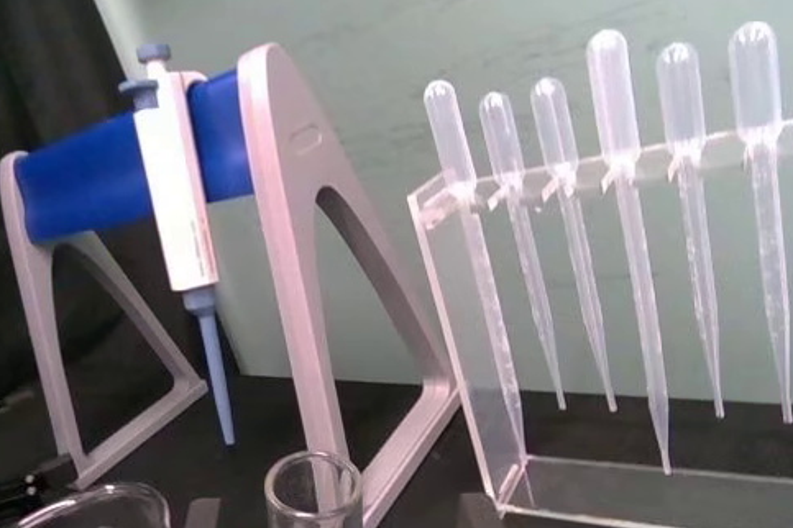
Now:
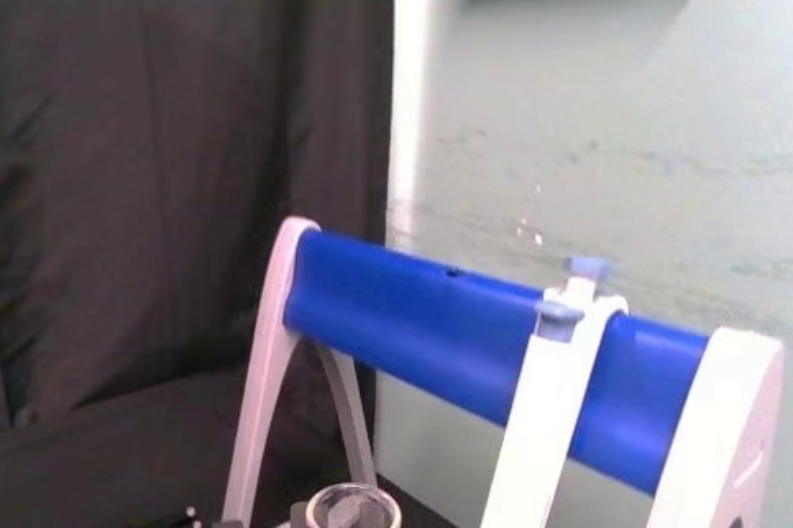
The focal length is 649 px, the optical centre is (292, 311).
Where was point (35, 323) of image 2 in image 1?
out of view
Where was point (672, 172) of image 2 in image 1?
[338, 42]
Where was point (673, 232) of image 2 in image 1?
[361, 88]
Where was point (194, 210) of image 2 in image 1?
out of view
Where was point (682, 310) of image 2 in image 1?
[394, 148]
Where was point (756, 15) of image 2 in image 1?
out of view
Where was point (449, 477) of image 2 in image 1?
hidden
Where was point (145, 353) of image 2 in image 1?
out of view
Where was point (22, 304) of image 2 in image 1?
out of view
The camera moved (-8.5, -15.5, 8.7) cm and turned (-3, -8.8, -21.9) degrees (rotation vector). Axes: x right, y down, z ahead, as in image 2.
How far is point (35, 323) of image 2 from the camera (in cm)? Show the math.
Match in image 1: out of view, so can't triangulate
Estimated depth ≈ 71.5 cm
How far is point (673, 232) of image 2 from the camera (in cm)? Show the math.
Match in image 1: (361, 88)
Lens distortion: small
With the camera's turn undone = (361, 88) rotated by (3, 8.8, 21.9) degrees = (555, 105)
Parallax in y = 105 - 232 = -127 px
Pixels from centre = 105 - 311 = -206 px
Depth = (focal length * move down - pixels from centre * move ahead) / parallax = (649 * (-15.5) - (-206) * 8.7) / (-127) = (-10059.5 - (-1792.2)) / (-127) = -8267.3 / (-127) = 65.1 cm
